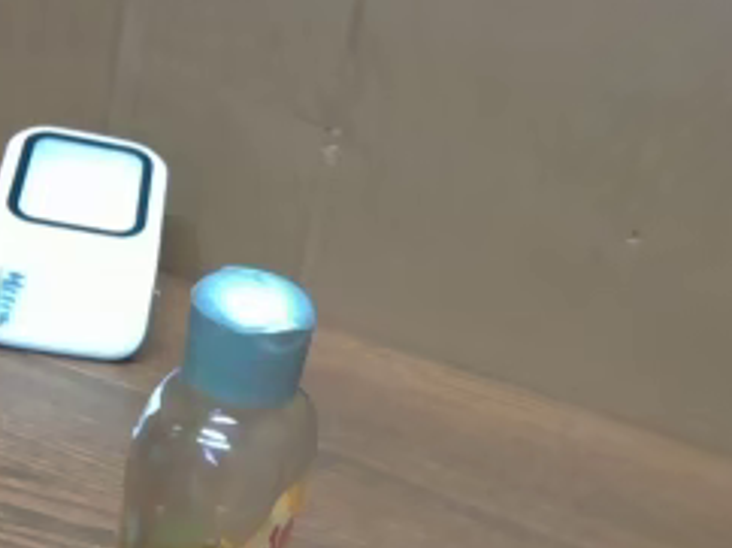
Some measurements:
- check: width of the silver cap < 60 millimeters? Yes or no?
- yes
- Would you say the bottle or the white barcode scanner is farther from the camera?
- The white barcode scanner, by depth.
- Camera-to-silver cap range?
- Approximately 234 millimeters.
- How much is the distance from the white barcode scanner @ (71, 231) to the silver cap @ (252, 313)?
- ~312 millimeters
